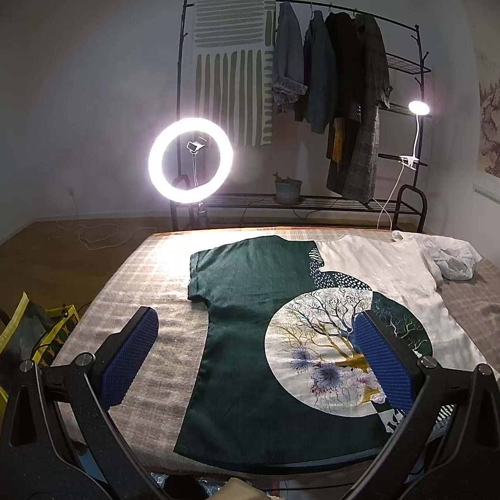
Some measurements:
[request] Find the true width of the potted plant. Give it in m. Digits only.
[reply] 0.13
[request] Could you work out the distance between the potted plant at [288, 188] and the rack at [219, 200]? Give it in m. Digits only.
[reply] 0.39
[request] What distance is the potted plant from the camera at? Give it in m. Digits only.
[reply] 1.20
